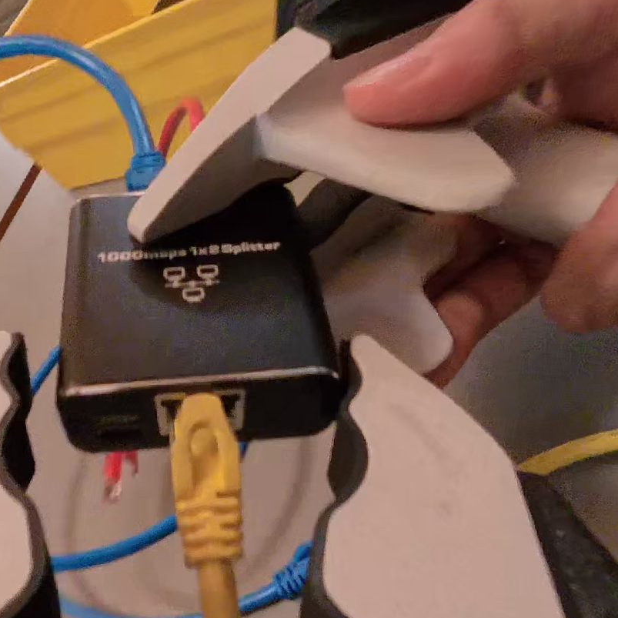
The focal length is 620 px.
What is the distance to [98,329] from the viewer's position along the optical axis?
4.47 inches

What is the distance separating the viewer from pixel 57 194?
509 millimetres

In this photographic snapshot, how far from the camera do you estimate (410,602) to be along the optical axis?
0.070 meters

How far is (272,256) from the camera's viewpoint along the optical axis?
0.431 ft

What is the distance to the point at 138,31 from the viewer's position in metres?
0.350

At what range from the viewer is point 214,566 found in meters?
0.097

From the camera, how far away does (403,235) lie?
0.184 m
